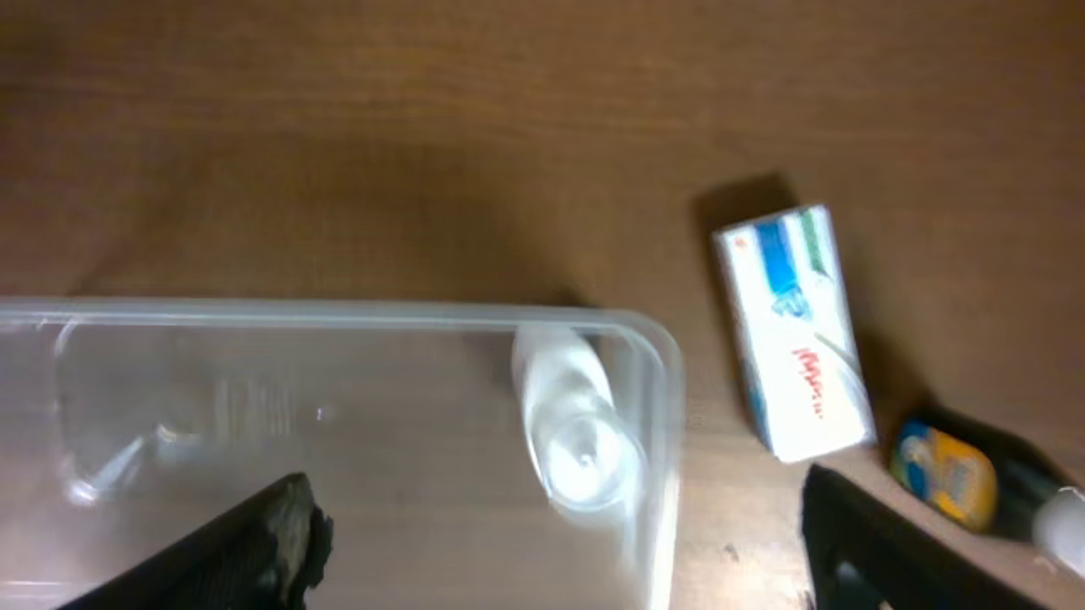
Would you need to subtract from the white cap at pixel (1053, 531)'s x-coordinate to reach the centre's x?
yes
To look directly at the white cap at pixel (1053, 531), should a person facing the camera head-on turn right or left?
left
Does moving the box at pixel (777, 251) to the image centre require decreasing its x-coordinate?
yes
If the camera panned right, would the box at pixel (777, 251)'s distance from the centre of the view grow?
no
